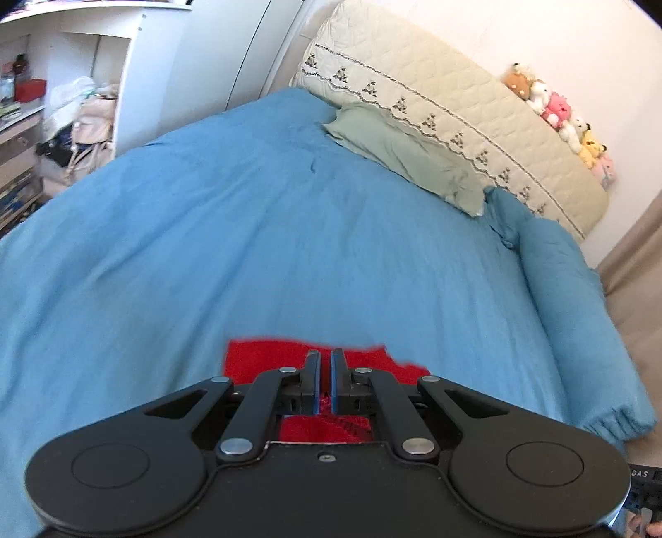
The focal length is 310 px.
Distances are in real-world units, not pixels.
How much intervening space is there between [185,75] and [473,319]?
3.468 feet

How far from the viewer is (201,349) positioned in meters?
0.32

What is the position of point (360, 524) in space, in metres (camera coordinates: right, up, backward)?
(0.005, -0.040, -0.040)

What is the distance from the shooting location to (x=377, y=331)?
46.8 centimetres

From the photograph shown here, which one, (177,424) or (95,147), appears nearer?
(177,424)

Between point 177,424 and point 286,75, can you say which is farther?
point 286,75

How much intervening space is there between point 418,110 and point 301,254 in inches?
42.89

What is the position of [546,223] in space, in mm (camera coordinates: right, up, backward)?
(842, 242, -950)

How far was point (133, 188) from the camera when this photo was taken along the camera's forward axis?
16.17 inches

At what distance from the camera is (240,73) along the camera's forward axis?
101.1cm

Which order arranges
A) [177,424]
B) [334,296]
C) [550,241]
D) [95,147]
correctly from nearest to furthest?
[177,424] → [334,296] → [95,147] → [550,241]

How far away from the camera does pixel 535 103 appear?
104.7 cm

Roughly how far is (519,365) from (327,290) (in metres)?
0.48

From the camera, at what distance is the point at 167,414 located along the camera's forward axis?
0.250 feet

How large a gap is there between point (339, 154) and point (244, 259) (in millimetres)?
593

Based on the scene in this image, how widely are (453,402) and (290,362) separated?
30.5 cm

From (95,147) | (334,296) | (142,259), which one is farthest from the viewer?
(95,147)

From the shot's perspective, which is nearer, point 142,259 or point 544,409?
point 142,259

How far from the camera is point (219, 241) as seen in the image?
44.0cm

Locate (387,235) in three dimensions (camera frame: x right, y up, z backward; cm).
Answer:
(13.3, 11.4, -68.0)

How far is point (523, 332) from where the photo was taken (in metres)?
0.68

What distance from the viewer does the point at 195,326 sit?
33.8 cm

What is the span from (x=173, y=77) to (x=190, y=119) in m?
0.23
